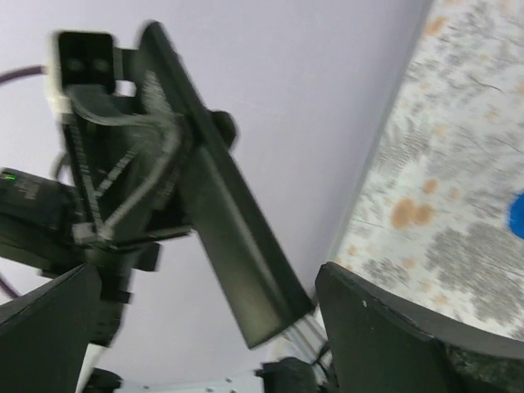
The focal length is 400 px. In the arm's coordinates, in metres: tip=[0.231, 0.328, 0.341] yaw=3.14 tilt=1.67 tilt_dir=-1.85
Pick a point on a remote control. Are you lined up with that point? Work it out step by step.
Remote control: pixel (235, 233)
Going straight down, the gripper lands at: (221, 276)
Gap right in the picture: about 0.020 m
Gap up in the picture: about 0.000 m
Picture right, in the arm's axes = (cos(yaw), sin(yaw)) = (cos(3.14), sin(3.14)) = (-1.000, 0.002)
Picture up, in the arm's axes = (-sin(yaw), cos(yaw)) = (-0.002, -1.000)
Move = gap right * picture right + gap up * picture up = 0.020 * (-1.000, 0.002) + 0.000 * (-0.002, -1.000) = (-0.020, 0.000) m
Goal = tip + move = (0.231, 0.328) + (-0.020, 0.000) = (0.211, 0.328) m
Length of the move = sqrt((-0.020)^2 + 0.000^2) = 0.02000 m
Lined up (within 0.02 m)? 0.02000 >= 0.02, so no
